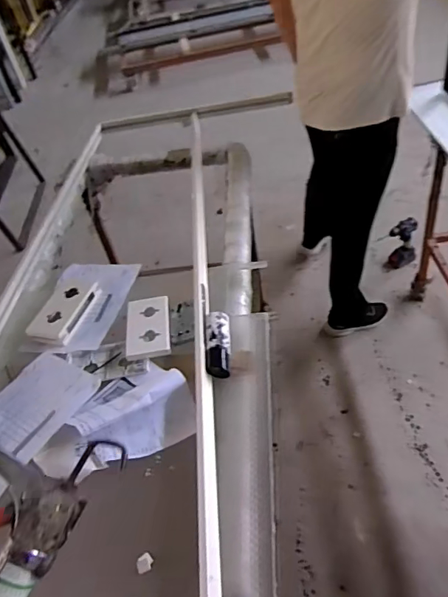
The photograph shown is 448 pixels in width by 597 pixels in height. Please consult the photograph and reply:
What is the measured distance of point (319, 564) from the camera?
58.08 inches

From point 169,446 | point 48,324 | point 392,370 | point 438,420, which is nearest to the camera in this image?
point 169,446

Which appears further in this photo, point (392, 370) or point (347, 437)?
point (392, 370)

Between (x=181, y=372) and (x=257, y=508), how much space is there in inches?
11.89

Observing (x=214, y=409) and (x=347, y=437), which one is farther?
(x=347, y=437)

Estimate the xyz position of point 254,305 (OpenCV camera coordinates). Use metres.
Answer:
(0.126, 0.033, 1.965)

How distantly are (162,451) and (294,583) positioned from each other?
0.880 m

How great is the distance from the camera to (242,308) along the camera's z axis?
46.16 inches

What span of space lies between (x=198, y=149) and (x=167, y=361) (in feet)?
2.943

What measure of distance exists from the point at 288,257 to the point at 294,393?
0.873 metres

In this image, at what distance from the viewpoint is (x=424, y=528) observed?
57.67 inches

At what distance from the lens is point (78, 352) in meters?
1.109

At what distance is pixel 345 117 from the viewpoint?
159.2 cm

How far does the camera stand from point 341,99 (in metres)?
1.569

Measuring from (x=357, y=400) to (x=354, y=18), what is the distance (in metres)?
1.253

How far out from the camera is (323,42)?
1.486m

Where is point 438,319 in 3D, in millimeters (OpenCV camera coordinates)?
(944, 100, 2134)

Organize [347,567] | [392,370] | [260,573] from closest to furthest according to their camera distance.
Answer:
1. [260,573]
2. [347,567]
3. [392,370]

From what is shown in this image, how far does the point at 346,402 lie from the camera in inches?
73.43

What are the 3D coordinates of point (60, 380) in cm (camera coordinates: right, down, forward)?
(-33.6, 17.4, 103.9)

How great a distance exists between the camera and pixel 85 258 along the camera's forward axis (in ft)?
6.401

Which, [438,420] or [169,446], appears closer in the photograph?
[169,446]

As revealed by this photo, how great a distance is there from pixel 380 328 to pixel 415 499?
0.801 m
